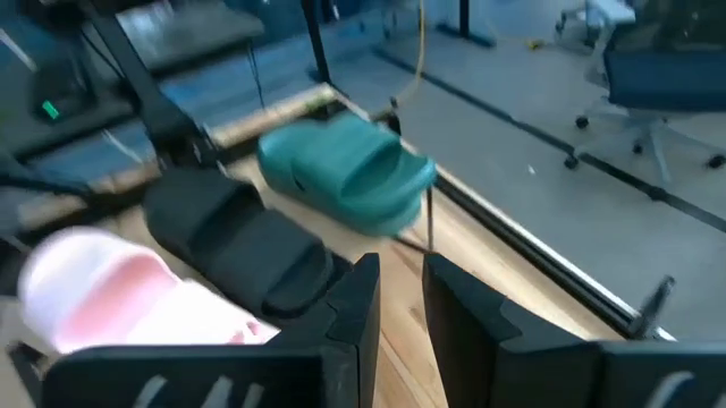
In gripper-forward terms, how far away is the green slide at (338, 164) from the tips?

About 280 mm

Camera frame question: should the TCP go up or down to point at the pink slide at (104, 296)?

Down

The pink slide at (104, 296), relative to the gripper: left side or right side?

Left

How far should I advance the hand so its fingertips are level with the pink slide at (104, 296)?

About 165 mm

Should the jaws be shifted right to match up with the green slide at (338, 164)? Write 1 for yes and 0 for no.

0

